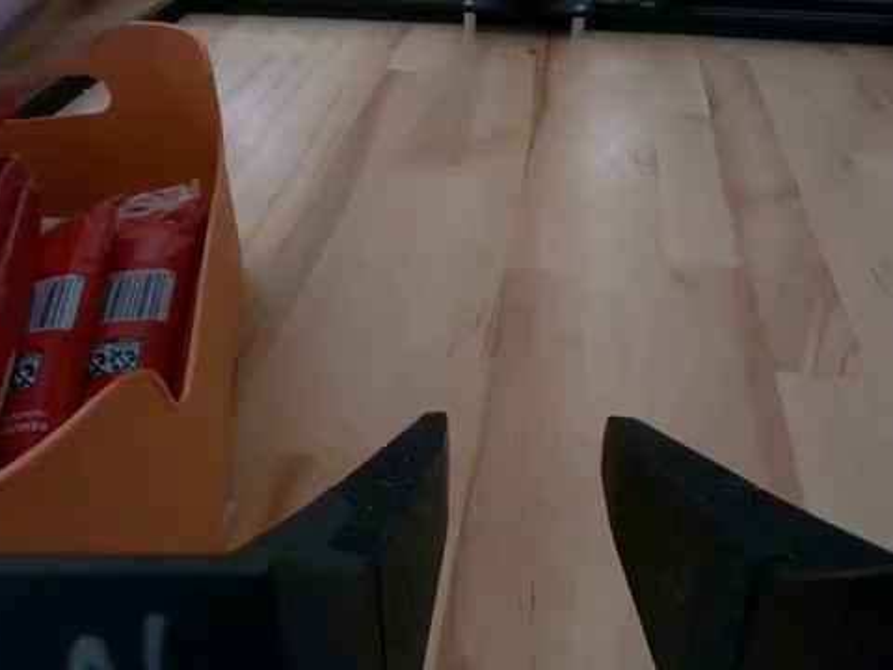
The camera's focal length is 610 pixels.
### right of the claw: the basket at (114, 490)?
no

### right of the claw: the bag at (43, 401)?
no

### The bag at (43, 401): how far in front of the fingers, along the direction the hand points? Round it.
about 0.10 m

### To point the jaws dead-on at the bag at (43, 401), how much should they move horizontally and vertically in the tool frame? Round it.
left by 0.17 m, down by 0.04 m

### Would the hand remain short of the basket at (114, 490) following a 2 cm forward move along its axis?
yes

